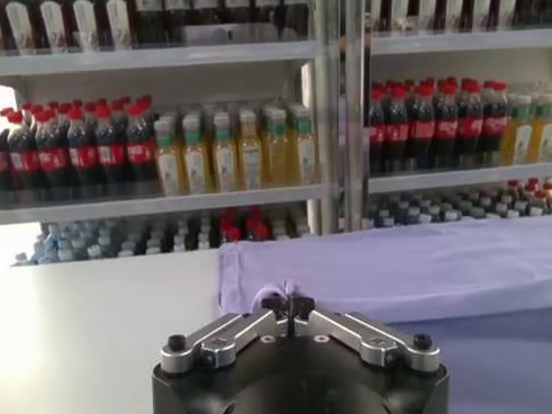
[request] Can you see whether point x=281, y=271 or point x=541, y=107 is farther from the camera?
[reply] Point x=541, y=107
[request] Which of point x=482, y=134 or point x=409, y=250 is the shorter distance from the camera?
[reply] Point x=409, y=250
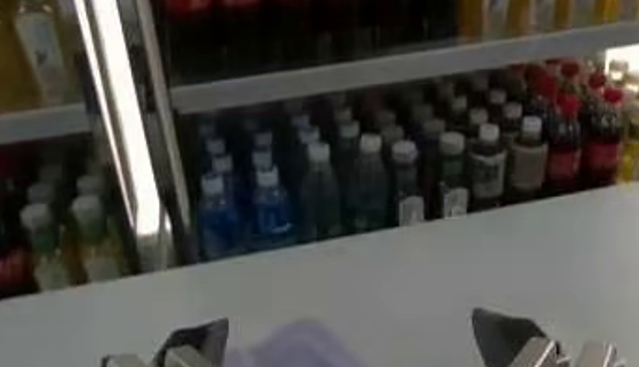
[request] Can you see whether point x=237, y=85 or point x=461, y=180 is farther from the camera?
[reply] Point x=461, y=180
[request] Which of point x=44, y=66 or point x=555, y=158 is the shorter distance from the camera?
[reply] Point x=44, y=66
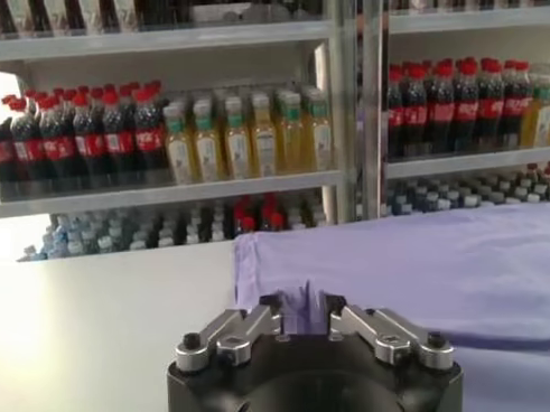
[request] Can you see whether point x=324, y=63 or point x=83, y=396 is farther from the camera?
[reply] Point x=324, y=63
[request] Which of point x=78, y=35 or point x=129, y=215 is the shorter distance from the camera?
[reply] Point x=78, y=35
